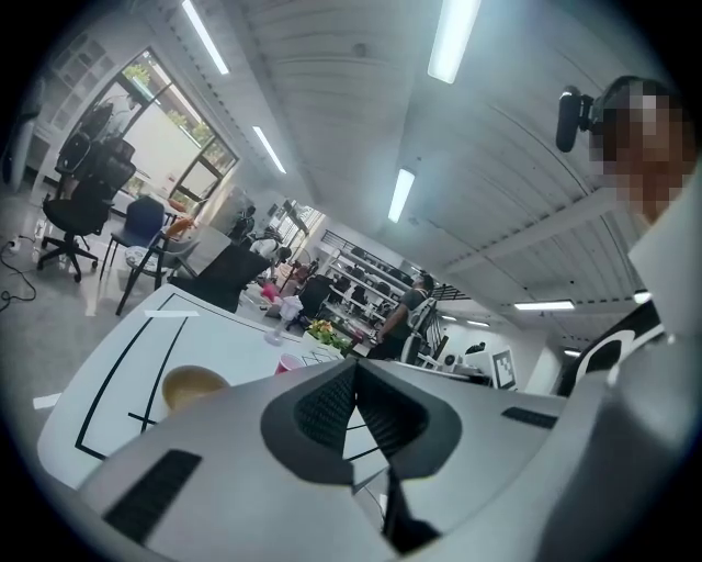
Input: How far away from the viewer does the surface at [306, 305] sit? A rough figure will do.
Output: 3.1 meters
Input: Distance of the surface at [291, 138] from the lens? A rough figure will do.
Output: 2.3 meters
Input: What distance is the surface at [374, 307] from the camera at? A rough figure will do.
Output: 3.5 meters
Input: If I'm looking through this camera, how far away is the surface at [380, 272]? A rough figure will do.
Output: 3.6 meters
Input: How far back from the lens is the surface at [431, 169]? A rough figure will do.
Output: 1.8 meters
